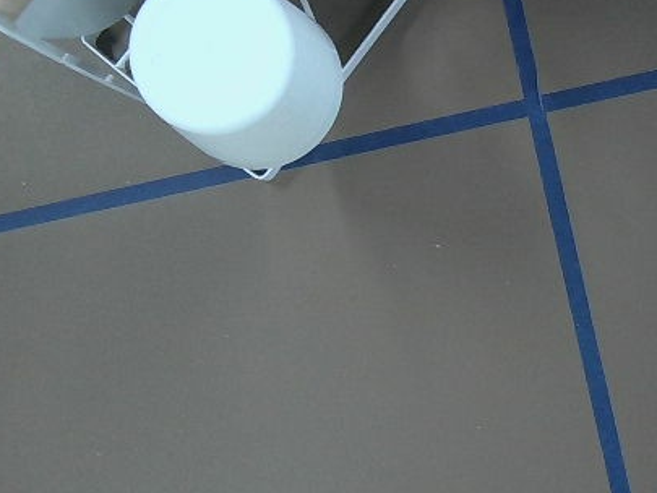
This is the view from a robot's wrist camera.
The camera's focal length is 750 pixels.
Find the depth of point (484, 485). About 408mm
Estimate how far from the lens point (219, 351) is. About 433mm
How far does the camera sit from point (528, 357)? About 403mm
Roughly how far is point (180, 398) from point (521, 7) in the actual scene? About 288mm
Please report the distance between the lens and point (365, 391). About 419mm
How far are point (484, 485) and point (528, 357) from each other? About 73mm
Point (521, 7) is how far from the camera? About 402mm
